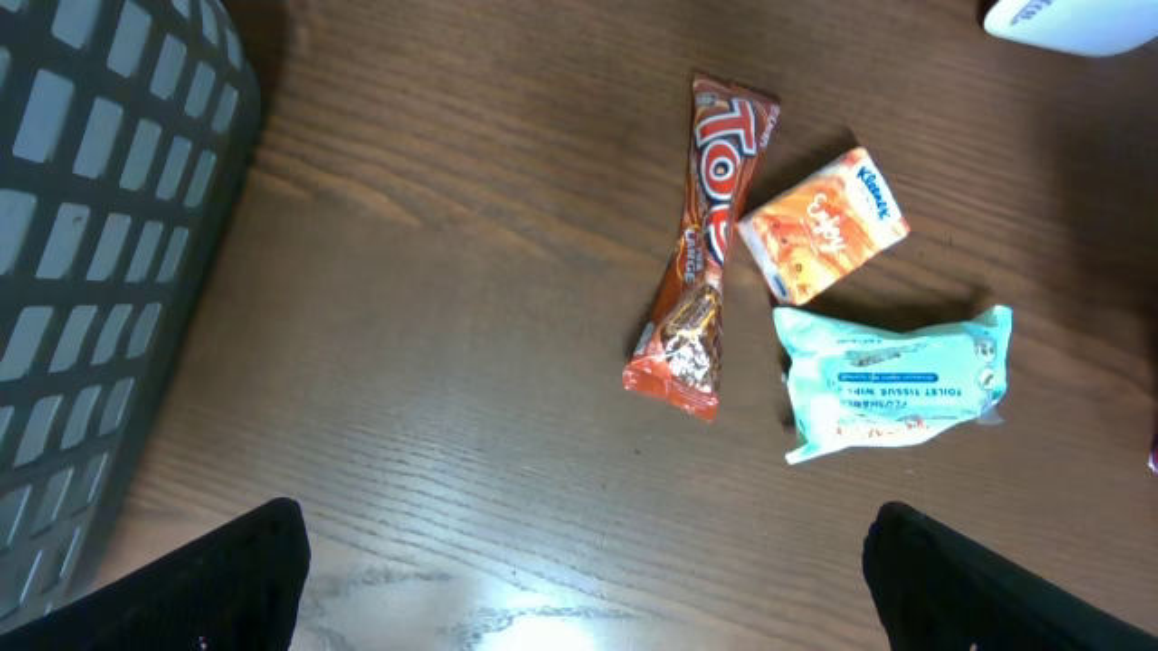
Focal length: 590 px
- Tell me if the orange packet at (815, 234) is wider than 3 centimetres. True or false?
= True.
- Along the viewing direction, how far away is the red snack bar at (673, 367) (centimeters)? A rough figure will do. Leave out the unit.
= 30
- Depth reading at the orange packet at (815, 234) (centimeters)? A rough figure will do. Leave out the unit.
= 30
